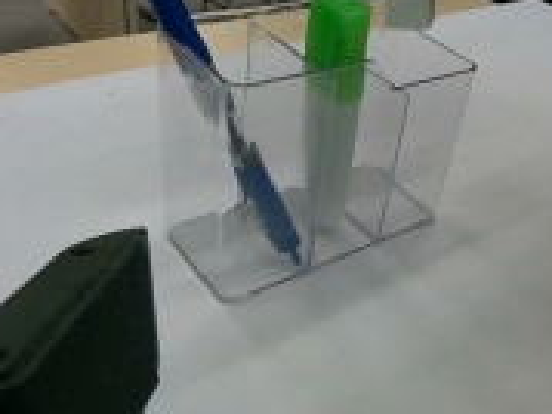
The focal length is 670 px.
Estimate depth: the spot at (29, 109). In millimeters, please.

About 398mm.

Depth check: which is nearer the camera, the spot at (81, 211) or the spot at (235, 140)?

The spot at (235, 140).

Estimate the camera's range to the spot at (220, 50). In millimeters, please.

About 277mm.

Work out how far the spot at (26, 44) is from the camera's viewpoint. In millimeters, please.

About 2045mm.

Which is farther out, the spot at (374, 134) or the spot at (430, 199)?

The spot at (430, 199).

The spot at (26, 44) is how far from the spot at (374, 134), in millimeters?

About 1980mm.

